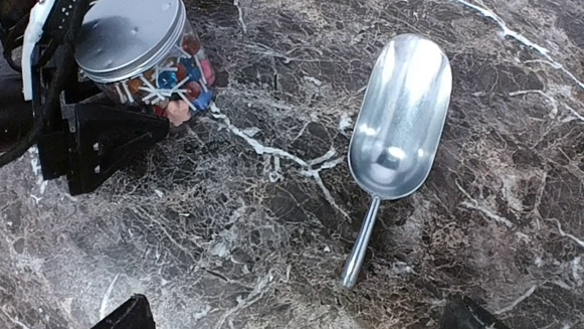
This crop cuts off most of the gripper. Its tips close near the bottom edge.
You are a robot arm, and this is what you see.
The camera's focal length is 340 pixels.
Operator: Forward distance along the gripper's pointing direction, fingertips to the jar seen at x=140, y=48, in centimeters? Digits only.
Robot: 13.6
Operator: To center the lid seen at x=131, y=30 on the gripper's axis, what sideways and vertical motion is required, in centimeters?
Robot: left 10.9, up 6.8
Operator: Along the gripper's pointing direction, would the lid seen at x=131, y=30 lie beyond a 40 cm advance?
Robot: No.
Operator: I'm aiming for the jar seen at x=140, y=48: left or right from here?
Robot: left
